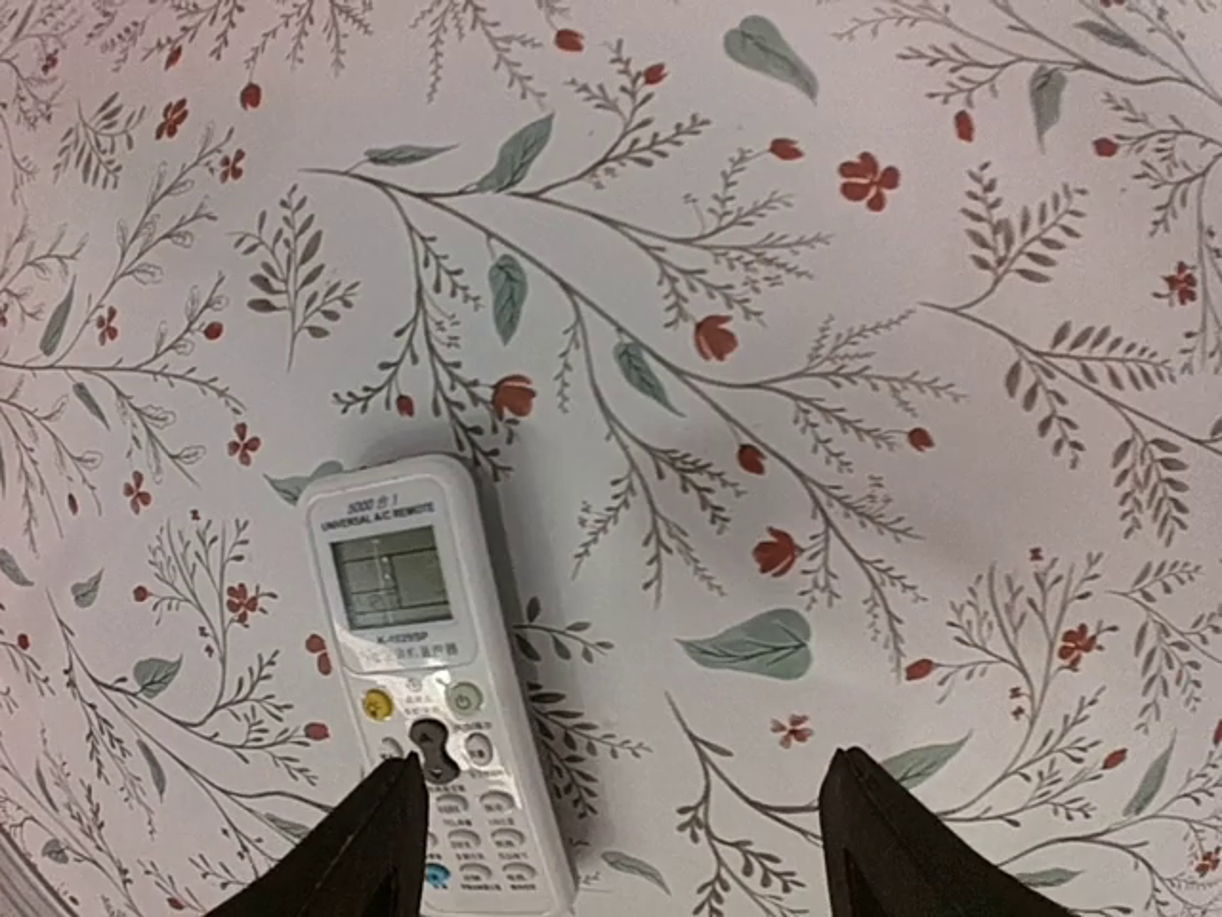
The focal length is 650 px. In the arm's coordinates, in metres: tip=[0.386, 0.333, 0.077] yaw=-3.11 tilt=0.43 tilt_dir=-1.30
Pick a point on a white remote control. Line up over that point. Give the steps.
White remote control: pixel (396, 533)
Going straight down, the gripper lands at: (649, 656)
Offset right in the image: about -0.058 m
Offset up in the image: about 0.035 m
Image right, in the arm's axes = (cos(yaw), sin(yaw)) = (cos(-3.11), sin(-3.11)) = (-1.000, -0.032)
Image up, in the arm's axes = (-sin(yaw), cos(yaw)) = (0.032, -1.000)
Move = offset right * image right + offset up * image up = -0.058 * (-1.000, -0.032) + 0.035 * (0.032, -1.000) = (0.059, -0.033) m
Goal = tip + move = (0.386, 0.333) + (0.059, -0.033) = (0.445, 0.300) m
Distance to move = sqrt(0.059^2 + (-0.033)^2) = 0.068 m
Lined up already (within 0.02 m)? 0.068 >= 0.02, so no
